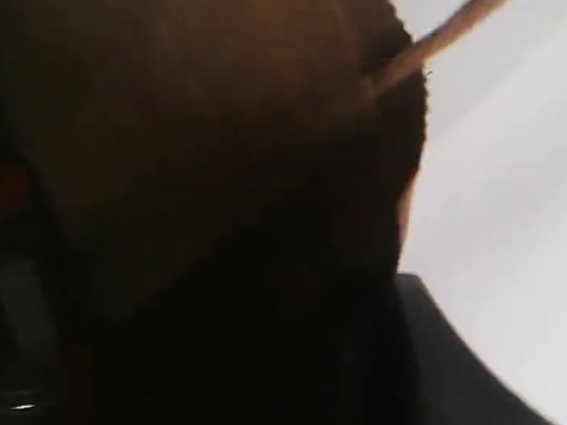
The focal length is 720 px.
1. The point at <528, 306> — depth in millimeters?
289 millimeters
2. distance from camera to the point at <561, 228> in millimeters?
285 millimeters
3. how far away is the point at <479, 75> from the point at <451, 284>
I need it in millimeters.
89 millimeters
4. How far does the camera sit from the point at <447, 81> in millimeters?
299 millimeters
